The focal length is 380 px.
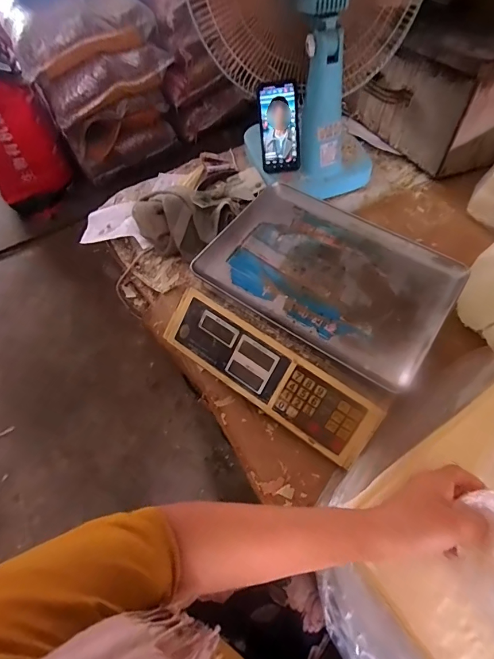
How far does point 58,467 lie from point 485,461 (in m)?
0.997

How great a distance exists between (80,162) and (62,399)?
892 millimetres

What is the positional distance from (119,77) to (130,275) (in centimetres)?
96.9

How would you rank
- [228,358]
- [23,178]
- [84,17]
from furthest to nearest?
[23,178]
[84,17]
[228,358]

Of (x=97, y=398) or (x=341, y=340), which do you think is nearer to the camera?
(x=341, y=340)

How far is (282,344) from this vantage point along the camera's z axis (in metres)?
0.519

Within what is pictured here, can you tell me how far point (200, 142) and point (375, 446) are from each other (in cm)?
163.6

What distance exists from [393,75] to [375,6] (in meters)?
0.145

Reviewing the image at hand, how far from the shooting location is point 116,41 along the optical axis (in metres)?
1.225

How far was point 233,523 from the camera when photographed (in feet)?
1.106

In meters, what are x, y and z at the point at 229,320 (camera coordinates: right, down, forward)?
(-0.025, -0.013, 0.547)

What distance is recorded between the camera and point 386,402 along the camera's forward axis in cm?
46.8

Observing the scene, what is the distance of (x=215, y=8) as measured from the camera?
637 mm

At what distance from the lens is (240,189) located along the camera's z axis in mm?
782

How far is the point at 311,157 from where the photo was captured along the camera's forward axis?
728mm

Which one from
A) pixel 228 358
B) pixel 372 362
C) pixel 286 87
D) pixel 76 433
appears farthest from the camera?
pixel 76 433

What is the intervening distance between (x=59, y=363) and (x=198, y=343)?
759 millimetres

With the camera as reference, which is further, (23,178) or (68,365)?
(23,178)

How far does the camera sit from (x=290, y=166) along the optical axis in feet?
2.505

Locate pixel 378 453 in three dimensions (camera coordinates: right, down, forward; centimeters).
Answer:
(16.5, 15.6, 47.2)

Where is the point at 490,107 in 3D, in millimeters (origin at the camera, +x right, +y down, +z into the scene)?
(444, -403, 686)

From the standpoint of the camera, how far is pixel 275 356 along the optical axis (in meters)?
0.522

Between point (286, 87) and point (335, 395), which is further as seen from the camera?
point (286, 87)
